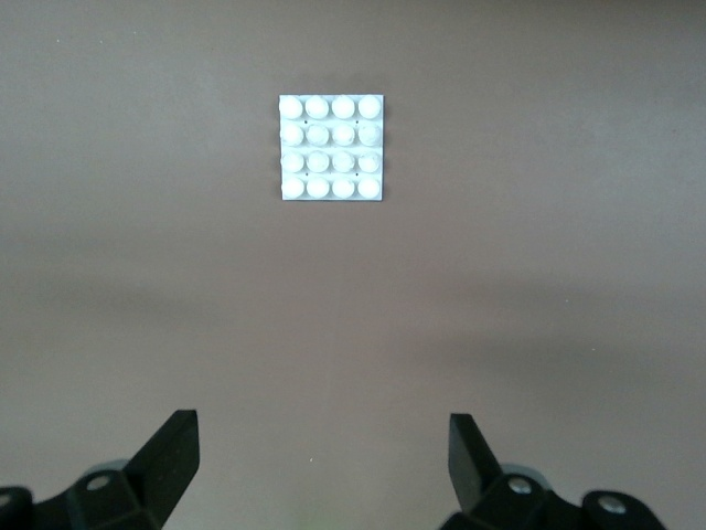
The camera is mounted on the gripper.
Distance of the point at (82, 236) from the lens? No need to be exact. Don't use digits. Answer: twenty-three inches
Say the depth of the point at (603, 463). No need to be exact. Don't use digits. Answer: twenty-three inches
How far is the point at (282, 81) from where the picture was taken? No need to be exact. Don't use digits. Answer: twenty-one inches
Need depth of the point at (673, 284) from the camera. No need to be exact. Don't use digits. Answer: twenty-one inches
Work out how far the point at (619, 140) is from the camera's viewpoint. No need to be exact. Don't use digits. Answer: twenty inches
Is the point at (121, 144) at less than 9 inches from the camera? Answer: no
